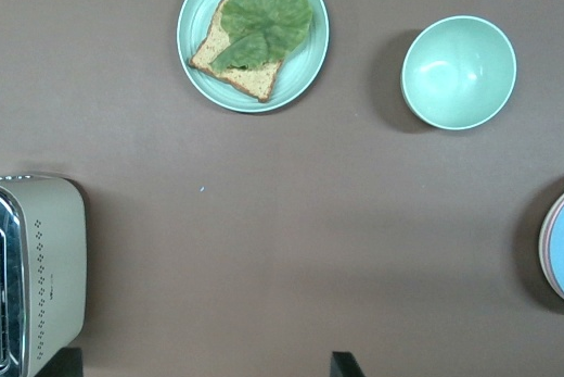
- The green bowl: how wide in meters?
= 0.133
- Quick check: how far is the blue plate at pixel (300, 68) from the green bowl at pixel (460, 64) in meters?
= 0.205
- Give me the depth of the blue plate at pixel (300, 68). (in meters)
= 0.562
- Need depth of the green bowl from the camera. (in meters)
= 0.542
